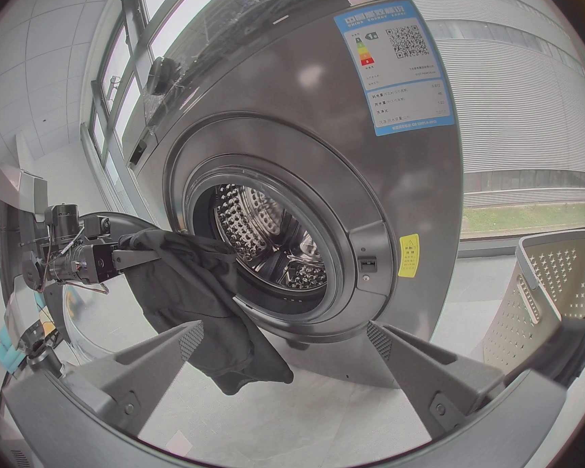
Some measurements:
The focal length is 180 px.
more distant of the point at column 291, row 362 / the point at column 209, row 126:
The point at column 291, row 362
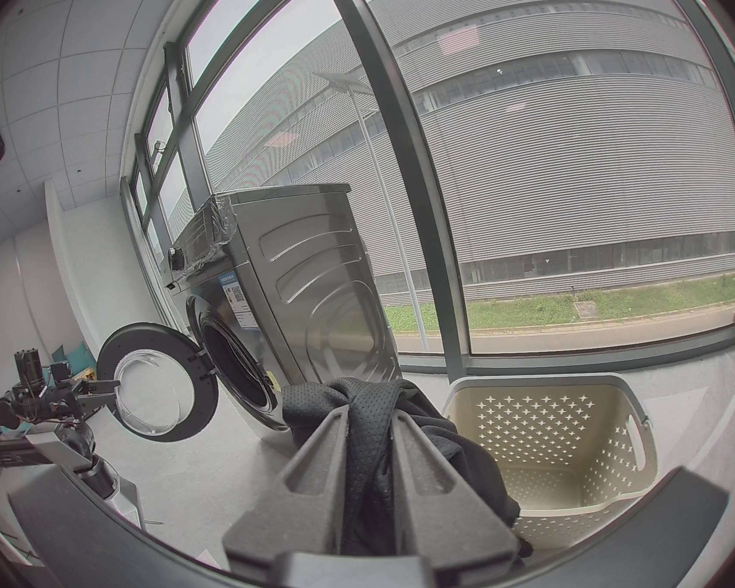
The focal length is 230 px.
more distant of the point at column 549, row 364 / the point at column 399, row 429:
The point at column 549, row 364
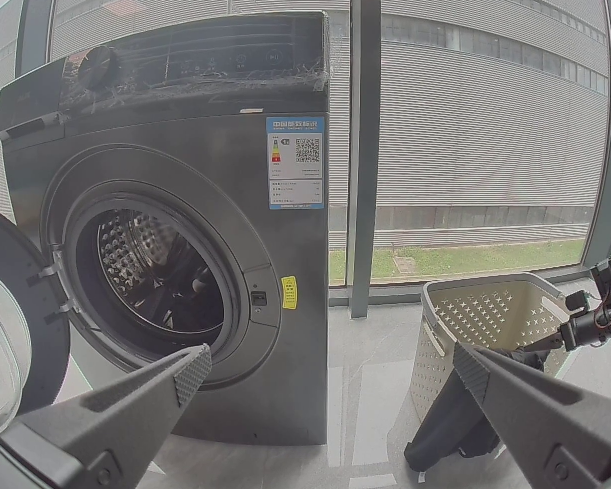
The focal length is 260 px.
more distant of the point at column 363, row 379 / the point at column 457, row 272:
The point at column 457, row 272
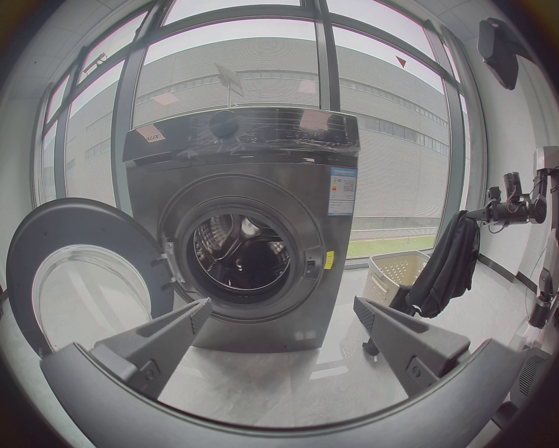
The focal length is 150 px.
more distant of the point at column 302, row 174 / the point at column 170, row 252:
The point at column 170, row 252
